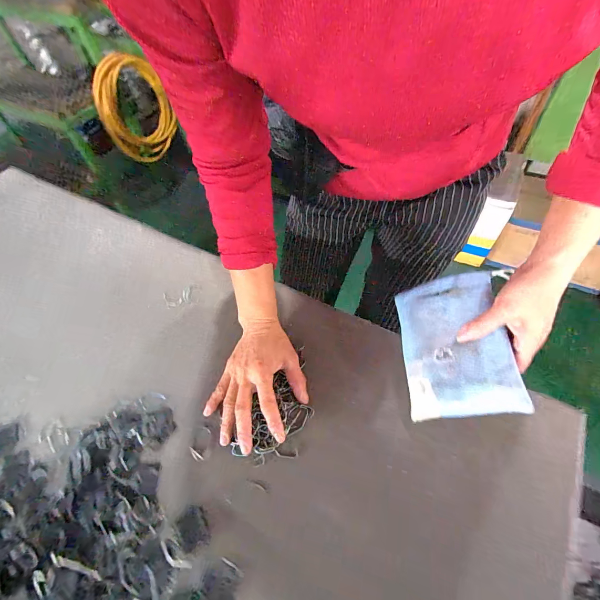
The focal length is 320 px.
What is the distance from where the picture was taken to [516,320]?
0.325m

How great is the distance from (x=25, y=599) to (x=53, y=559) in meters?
0.032

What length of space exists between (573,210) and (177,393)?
0.485 meters

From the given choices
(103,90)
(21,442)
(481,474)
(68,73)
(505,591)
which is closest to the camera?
(505,591)

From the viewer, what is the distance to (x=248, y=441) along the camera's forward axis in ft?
1.167

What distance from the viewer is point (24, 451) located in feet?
1.263

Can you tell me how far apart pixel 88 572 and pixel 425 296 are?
0.456 meters

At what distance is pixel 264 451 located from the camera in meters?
0.366

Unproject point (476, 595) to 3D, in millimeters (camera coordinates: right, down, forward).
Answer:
(164, 276, 295)

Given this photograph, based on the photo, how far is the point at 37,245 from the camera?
36.66 inches

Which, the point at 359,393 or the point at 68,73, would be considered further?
the point at 68,73

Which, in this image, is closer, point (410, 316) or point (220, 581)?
point (220, 581)

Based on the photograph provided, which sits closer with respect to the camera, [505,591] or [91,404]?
[505,591]

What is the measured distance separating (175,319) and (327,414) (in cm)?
28.1

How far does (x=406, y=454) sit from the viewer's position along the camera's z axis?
368mm

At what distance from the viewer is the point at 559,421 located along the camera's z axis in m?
0.357

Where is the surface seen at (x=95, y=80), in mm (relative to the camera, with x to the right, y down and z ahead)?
(-787, -846, 1219)

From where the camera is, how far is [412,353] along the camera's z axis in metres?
0.384

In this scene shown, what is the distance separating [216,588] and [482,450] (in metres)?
0.312

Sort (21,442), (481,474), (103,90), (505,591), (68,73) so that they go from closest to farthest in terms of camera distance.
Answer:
(505,591), (481,474), (21,442), (103,90), (68,73)

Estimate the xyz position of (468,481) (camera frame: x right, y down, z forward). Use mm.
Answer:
(185, 200, 348)

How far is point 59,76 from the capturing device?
1.875 meters

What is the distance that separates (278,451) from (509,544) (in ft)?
0.812
